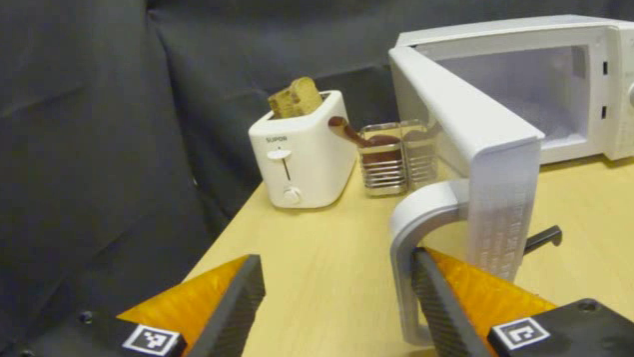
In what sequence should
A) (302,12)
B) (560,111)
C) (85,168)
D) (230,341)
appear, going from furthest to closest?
(302,12)
(85,168)
(560,111)
(230,341)

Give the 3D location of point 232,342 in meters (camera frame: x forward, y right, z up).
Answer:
(0.101, -0.031, -0.070)

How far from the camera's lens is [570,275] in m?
0.27

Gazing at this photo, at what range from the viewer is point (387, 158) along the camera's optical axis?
0.53 m

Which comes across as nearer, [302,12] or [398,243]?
[398,243]

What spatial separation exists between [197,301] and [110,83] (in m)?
0.79

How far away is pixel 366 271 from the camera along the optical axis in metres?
0.41

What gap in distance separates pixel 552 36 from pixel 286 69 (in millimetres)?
649

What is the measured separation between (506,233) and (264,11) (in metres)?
0.84

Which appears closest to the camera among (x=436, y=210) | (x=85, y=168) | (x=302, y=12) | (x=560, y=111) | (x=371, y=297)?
(x=436, y=210)

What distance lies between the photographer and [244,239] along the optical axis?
0.52 m

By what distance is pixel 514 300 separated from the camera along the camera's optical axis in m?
0.09

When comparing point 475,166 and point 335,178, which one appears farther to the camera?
point 335,178

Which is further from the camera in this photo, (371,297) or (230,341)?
(371,297)

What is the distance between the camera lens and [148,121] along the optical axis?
77.5 centimetres

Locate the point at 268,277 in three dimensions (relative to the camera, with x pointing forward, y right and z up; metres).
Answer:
(0.431, -0.069, -0.161)

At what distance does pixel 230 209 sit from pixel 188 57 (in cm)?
57.3

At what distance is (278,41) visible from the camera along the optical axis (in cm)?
76.6

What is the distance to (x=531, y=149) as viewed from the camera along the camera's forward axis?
0.10 m

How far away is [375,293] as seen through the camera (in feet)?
1.21

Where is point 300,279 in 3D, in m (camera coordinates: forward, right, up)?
(0.420, -0.024, -0.159)

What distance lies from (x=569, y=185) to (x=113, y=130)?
3.217 ft

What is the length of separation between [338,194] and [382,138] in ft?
0.47
